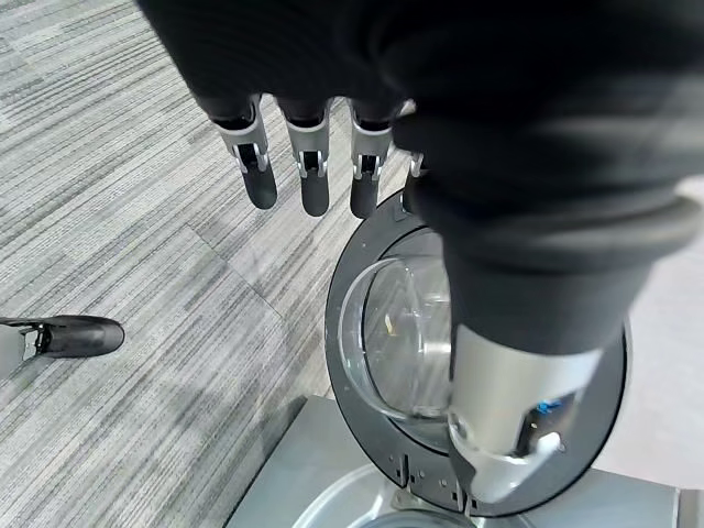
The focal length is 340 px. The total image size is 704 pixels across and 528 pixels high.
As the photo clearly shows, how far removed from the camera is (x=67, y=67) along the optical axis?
55.9 cm

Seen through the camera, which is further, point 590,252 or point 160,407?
point 160,407

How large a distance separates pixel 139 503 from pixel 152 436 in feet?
0.34

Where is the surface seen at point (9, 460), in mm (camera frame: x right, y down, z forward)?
(-487, 245, 471)

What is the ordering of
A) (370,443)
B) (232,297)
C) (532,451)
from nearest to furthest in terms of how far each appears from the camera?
(532,451) → (370,443) → (232,297)

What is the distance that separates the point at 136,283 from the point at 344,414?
16.62 inches

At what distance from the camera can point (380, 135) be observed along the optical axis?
0.13m

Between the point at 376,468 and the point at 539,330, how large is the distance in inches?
22.41

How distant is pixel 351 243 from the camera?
0.60m

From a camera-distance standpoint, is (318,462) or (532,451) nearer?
(532,451)

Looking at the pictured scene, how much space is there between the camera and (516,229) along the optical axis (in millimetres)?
53

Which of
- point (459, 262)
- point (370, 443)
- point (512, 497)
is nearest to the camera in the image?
point (459, 262)

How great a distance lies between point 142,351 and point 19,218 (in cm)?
26.4

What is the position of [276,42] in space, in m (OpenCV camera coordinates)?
(-0.013, -0.037, 0.053)

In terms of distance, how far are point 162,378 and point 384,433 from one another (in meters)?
0.40

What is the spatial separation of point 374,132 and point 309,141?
3.1cm

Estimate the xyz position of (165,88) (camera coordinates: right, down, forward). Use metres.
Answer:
(-0.369, -0.375, 0.658)

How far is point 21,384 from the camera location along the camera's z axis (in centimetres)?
48.9

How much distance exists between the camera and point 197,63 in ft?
0.20

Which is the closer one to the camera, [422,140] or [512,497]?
[422,140]

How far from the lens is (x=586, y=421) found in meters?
0.34

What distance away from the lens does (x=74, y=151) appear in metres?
0.56

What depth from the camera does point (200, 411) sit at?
0.64 m
